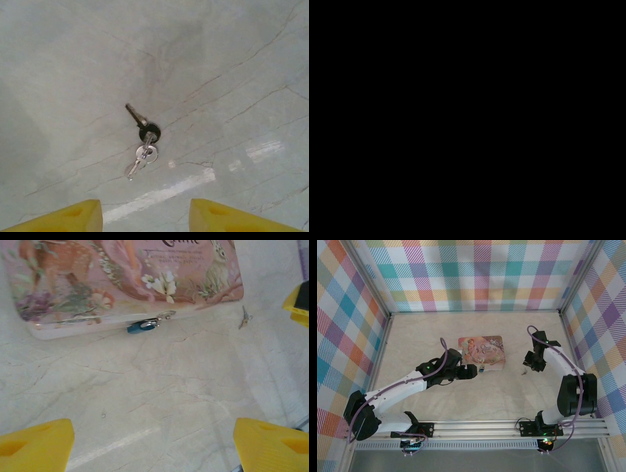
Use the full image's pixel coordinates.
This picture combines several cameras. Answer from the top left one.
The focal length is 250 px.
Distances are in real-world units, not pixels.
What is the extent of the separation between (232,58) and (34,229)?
126 millimetres

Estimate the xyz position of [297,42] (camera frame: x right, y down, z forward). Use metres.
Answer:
(0.077, -0.040, 0.138)

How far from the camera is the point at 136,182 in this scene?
17.0cm

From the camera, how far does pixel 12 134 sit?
0.551ft

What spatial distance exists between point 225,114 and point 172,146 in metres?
0.038

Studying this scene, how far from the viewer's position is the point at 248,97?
0.148m

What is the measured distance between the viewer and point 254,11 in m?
0.136

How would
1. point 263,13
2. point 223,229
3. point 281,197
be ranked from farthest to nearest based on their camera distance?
point 281,197, point 263,13, point 223,229

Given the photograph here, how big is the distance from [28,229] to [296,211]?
16.5 cm

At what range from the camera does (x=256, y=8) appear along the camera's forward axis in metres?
0.135

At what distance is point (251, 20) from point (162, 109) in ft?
0.226

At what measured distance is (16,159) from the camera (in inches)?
6.82

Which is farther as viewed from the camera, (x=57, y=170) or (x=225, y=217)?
(x=57, y=170)

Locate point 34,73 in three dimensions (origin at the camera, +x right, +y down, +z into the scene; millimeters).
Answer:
(-77, -27, 155)

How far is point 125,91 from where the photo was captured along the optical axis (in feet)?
0.503

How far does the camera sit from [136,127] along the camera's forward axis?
0.521 feet

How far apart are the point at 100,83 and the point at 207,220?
106 millimetres

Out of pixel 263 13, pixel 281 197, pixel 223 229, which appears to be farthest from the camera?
pixel 281 197

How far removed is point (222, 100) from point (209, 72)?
19 millimetres

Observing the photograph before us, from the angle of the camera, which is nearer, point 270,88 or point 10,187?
point 270,88

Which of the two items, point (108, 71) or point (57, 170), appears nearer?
point (108, 71)

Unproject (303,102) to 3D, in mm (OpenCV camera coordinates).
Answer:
(85, -8, 147)

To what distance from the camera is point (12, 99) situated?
16.1cm
